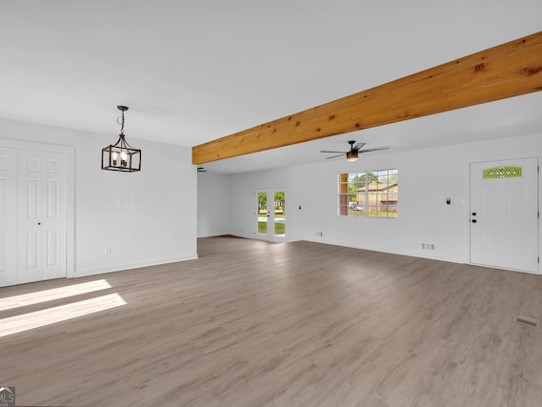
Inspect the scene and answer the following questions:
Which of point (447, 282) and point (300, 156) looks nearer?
point (447, 282)

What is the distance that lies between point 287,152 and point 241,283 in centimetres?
343

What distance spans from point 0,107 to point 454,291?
6.75 meters

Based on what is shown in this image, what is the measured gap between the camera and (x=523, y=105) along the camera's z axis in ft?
11.5

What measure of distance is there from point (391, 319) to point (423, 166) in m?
4.55

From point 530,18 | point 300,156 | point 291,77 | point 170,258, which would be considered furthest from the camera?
point 300,156

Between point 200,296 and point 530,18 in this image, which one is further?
point 200,296

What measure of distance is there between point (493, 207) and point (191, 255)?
628 centimetres

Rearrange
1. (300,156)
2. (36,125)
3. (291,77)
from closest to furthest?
(291,77)
(36,125)
(300,156)

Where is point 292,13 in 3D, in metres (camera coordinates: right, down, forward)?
(0.14, -1.26, 1.78)

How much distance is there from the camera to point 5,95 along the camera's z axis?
2993 millimetres

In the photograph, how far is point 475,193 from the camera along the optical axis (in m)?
5.66

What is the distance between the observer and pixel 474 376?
2.06 metres

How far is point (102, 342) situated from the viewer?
239cm

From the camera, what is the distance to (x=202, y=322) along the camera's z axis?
2.84m

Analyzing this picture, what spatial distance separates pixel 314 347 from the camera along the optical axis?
240 centimetres

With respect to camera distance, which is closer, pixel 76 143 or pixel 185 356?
pixel 185 356

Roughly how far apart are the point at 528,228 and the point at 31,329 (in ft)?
24.9

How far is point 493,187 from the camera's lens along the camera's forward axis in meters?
5.46

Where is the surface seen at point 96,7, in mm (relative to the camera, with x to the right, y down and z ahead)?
(-1112, -1249, 1645)

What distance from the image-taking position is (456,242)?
5867 mm

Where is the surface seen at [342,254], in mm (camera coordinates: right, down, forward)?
(1723, 1228, 6573)

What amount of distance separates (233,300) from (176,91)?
8.70ft
